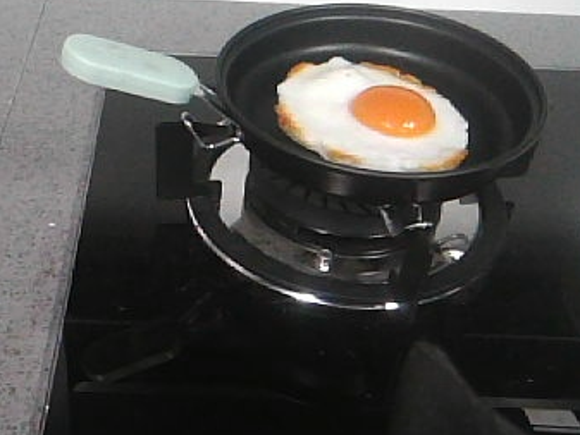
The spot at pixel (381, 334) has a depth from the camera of 41.7 centimetres.
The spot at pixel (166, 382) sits 38.0 centimetres from the camera.
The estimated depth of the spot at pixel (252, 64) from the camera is 46.3 centimetres.
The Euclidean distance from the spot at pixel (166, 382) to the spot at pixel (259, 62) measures 18.7 centimetres.
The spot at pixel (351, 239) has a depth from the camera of 43.5 centimetres.
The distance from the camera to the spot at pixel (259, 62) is 46.8 centimetres.
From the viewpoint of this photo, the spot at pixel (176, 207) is 47.9 centimetres away.
